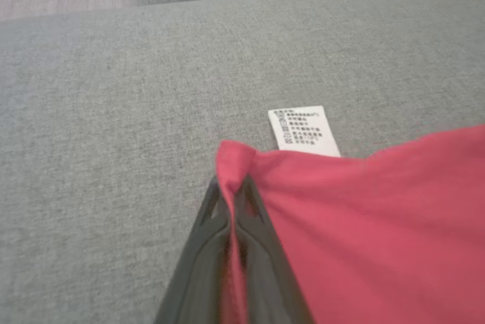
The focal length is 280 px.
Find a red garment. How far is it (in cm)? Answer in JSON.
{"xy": [440, 231], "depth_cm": 9.7}
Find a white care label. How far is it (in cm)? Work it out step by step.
Location: (301, 129)
Endpoints: (275, 135), (331, 131)
Apparent size = sqrt((331 - 275)^2 + (135 - 131)^2) = 56 px
Real size: about 2.4 cm
Distance = focal length * real size / apparent size = 280 * 2.4 / 56 = 12.0 cm
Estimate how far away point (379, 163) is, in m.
0.110
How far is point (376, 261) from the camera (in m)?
0.091
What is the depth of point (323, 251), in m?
0.093
